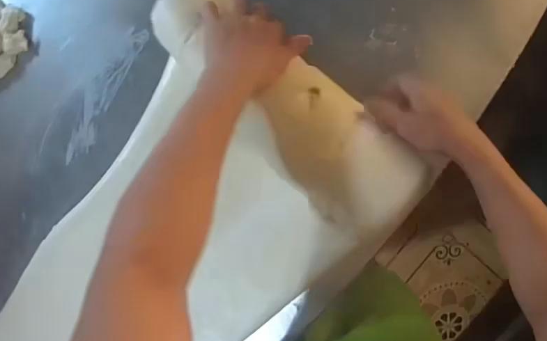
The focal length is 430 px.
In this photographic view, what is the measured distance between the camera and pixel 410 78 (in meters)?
0.55

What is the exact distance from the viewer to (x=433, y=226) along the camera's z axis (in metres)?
1.42

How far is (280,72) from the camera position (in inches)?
20.15

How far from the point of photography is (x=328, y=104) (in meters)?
0.51

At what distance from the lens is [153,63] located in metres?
0.62

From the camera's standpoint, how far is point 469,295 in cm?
143.5

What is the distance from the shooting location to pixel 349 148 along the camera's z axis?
496 mm

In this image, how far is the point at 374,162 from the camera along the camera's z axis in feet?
1.59

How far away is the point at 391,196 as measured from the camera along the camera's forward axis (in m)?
0.47
